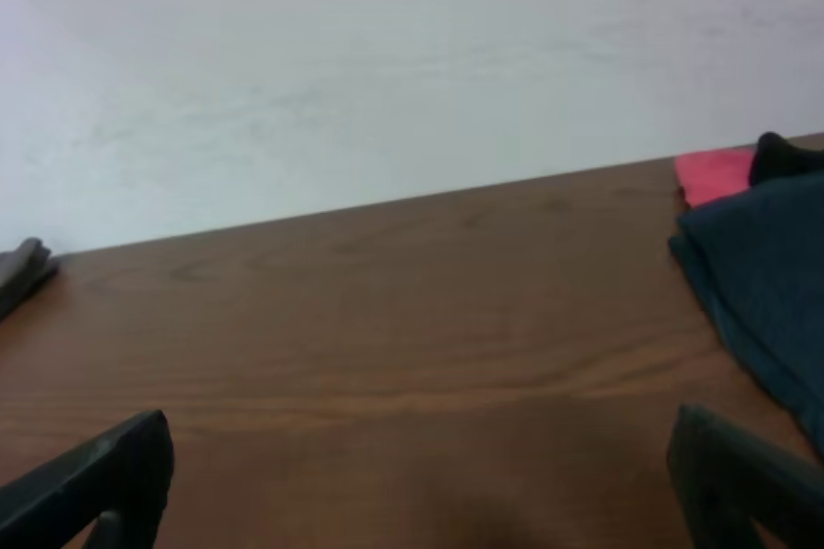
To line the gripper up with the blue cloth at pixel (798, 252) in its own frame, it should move 24.4cm to the right and 5.6cm down.
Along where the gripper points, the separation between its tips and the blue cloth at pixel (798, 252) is 22.8cm.
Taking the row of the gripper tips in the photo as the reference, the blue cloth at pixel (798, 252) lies above it.
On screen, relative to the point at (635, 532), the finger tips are higher.
